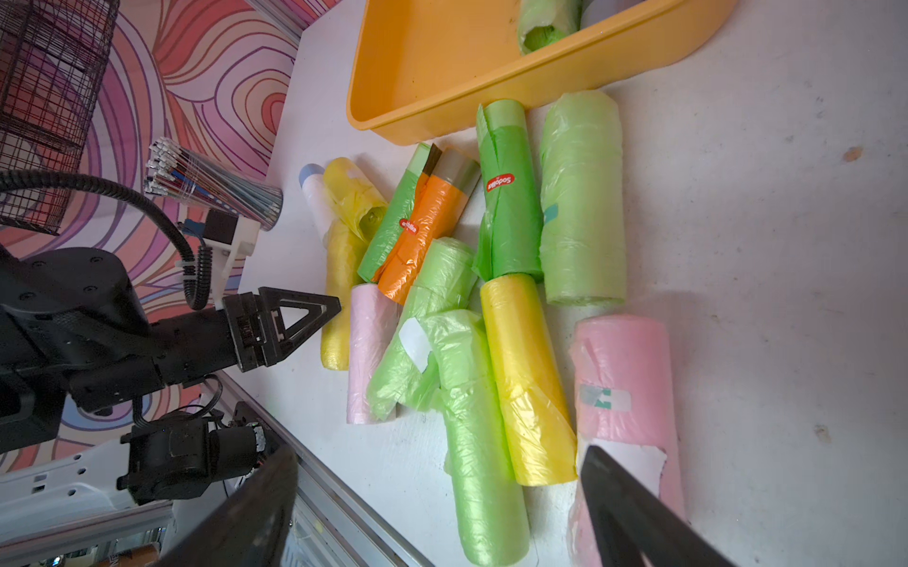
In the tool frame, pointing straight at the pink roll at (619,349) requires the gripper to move down.
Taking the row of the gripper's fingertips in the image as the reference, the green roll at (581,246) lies above it.
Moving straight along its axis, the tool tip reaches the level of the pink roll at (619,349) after 3 inches.
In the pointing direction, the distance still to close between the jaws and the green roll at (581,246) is 5 inches.
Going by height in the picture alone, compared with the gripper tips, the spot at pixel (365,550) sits lower.
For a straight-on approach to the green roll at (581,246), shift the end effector 4 inches to the right and 1 inch up.
